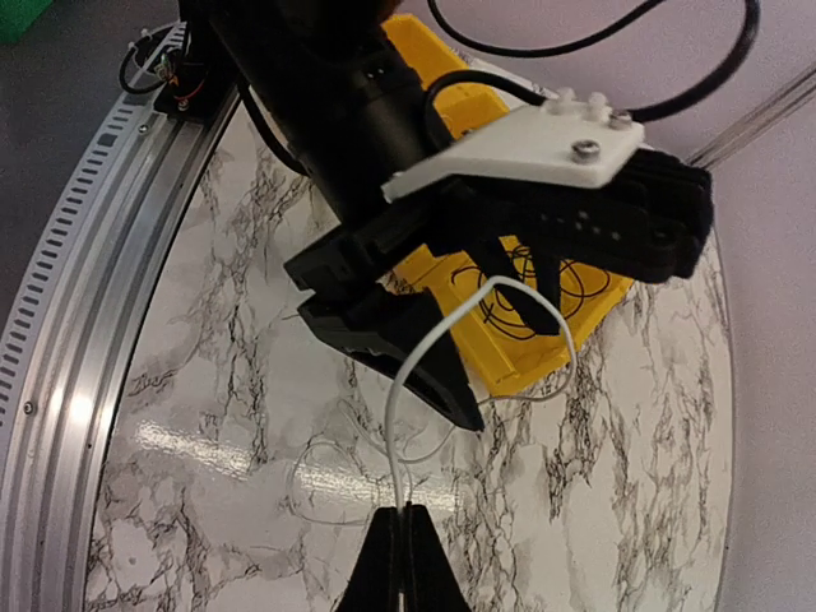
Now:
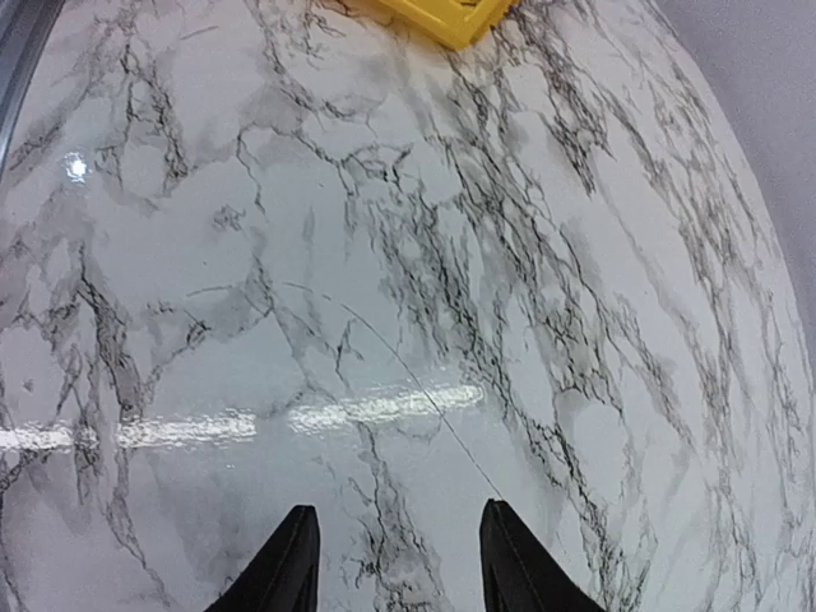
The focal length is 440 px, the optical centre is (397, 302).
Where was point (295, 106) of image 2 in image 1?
[355, 424]
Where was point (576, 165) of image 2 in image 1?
[553, 494]
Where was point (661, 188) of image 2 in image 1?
[621, 508]
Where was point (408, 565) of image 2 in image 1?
out of view
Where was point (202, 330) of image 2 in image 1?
[255, 570]
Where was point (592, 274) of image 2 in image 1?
[522, 580]
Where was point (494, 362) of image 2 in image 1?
out of view
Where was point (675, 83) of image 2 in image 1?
[693, 389]
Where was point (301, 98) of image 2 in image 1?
[362, 417]
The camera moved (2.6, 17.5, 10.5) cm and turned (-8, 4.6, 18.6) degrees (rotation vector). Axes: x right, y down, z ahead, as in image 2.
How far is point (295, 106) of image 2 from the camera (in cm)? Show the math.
In image 1: (355, 424)
Lens distortion: too large to triangulate
Depth by eye ~ 24.0 cm
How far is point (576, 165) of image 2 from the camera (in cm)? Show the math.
In image 1: (553, 494)
Lens distortion: too large to triangulate
Depth by eye ~ 29.1 cm
